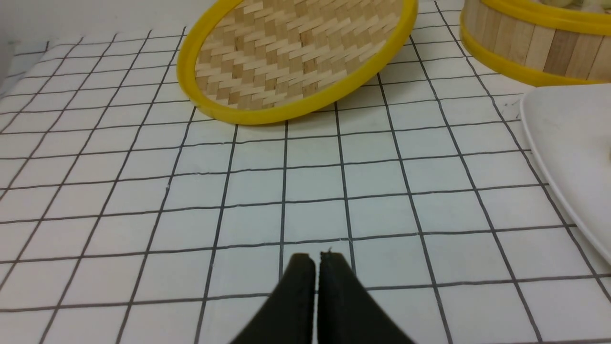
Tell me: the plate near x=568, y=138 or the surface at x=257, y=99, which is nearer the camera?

plate near x=568, y=138

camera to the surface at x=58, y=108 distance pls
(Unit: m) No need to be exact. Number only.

0.46

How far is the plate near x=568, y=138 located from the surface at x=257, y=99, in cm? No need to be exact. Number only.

27

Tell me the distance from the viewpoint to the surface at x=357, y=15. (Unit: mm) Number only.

464

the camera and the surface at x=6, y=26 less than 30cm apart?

no

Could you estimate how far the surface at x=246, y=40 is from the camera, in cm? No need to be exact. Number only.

50

